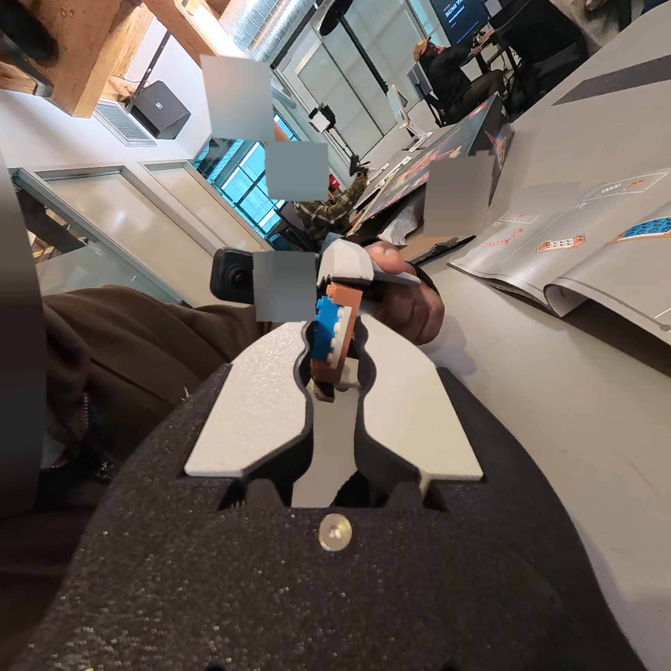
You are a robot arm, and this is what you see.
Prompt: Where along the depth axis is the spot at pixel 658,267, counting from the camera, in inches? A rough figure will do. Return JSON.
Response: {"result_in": 6}

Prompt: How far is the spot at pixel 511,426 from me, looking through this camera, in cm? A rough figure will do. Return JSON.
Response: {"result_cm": 18}

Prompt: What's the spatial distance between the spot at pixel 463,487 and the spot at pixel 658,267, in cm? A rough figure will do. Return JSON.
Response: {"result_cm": 17}

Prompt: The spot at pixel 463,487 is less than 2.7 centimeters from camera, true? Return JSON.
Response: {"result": false}

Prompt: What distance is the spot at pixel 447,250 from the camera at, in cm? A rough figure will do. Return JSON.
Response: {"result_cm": 39}

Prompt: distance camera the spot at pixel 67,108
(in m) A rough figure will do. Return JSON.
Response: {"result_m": 2.49}

